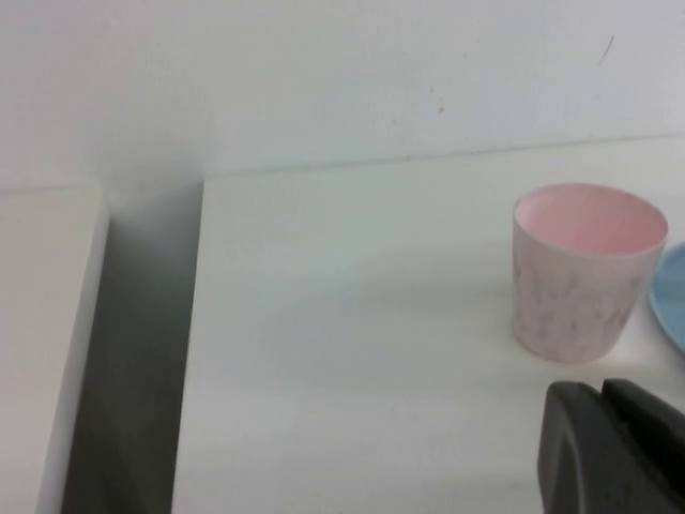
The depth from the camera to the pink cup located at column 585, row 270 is 31.6 centimeters.
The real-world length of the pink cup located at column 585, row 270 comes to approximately 9.9 centimeters.
